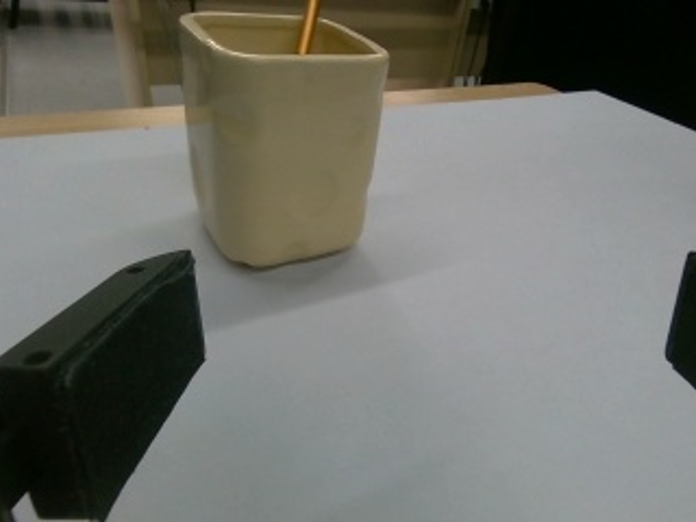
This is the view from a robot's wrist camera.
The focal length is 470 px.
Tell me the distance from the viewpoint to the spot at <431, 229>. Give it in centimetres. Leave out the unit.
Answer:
31.3
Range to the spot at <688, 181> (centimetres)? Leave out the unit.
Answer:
42.0
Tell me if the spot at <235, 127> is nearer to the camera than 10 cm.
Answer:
No.
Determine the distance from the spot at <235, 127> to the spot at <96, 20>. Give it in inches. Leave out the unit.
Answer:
154.4
